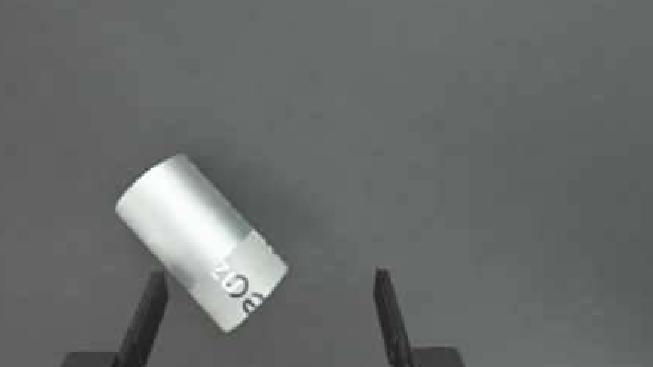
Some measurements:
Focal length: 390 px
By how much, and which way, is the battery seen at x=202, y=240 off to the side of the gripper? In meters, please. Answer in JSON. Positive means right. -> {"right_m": -0.023}
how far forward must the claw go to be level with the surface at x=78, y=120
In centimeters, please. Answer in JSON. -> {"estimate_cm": 5.8}
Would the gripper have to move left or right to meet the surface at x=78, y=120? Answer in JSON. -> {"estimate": "left"}
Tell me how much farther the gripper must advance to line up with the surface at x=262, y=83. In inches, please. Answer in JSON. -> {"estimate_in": 2.2}
